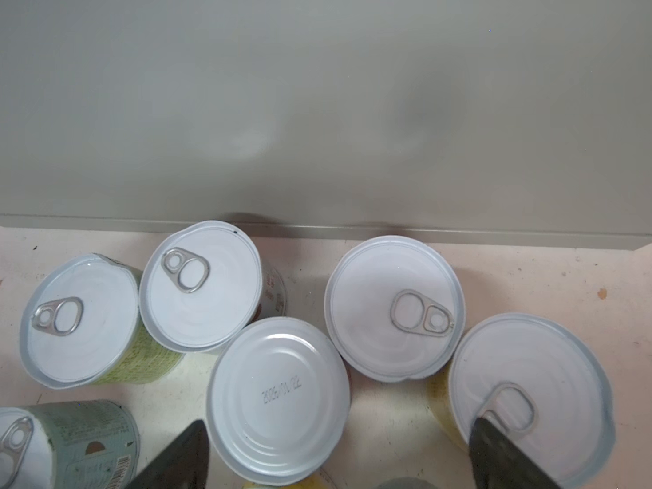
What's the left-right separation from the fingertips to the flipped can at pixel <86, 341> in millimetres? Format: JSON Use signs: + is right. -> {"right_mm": -144}
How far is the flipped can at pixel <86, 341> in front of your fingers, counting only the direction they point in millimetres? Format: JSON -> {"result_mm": 79}
